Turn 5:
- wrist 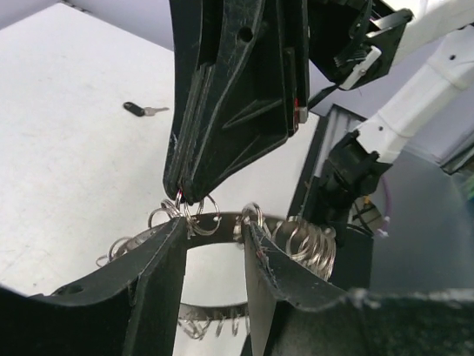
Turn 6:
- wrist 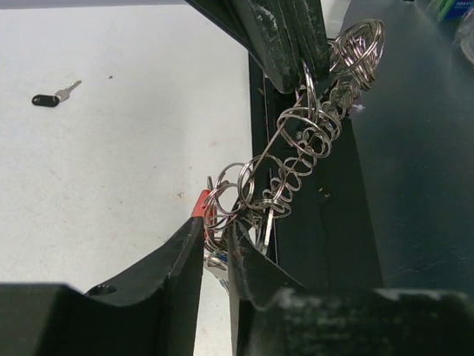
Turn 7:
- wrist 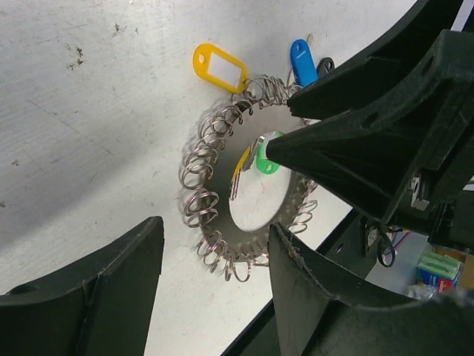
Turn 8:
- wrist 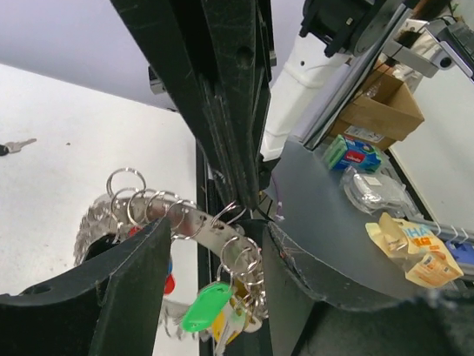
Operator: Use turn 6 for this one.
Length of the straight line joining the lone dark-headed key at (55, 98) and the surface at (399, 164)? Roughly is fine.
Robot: I get 56 cm.
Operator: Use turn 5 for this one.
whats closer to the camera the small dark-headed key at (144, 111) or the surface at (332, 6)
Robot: The closer one is the surface at (332, 6).
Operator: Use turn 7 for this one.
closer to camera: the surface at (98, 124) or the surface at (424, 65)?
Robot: Should be the surface at (424, 65).
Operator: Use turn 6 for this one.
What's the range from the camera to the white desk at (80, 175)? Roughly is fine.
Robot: Its depth is about 50 cm.
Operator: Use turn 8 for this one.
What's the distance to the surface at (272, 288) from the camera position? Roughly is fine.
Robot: It's about 11 cm away.
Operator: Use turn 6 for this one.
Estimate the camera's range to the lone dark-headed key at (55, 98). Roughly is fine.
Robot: The depth is 56 cm.
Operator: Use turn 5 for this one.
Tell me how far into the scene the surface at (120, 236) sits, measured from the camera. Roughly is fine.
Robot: Looks like 49 cm.
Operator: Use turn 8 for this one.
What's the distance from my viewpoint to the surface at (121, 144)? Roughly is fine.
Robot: 66 cm from the camera.
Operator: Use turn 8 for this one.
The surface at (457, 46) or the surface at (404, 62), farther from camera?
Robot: That would be the surface at (404, 62).
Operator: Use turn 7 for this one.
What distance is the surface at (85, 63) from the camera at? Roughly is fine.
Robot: I'd say 16 cm.
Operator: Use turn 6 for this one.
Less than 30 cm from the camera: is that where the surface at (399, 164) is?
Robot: no
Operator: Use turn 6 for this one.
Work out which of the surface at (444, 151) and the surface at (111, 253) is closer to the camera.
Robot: The surface at (111, 253), I think.
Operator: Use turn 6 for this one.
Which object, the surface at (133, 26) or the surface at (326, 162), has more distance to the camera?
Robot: The surface at (133, 26), I'd say.
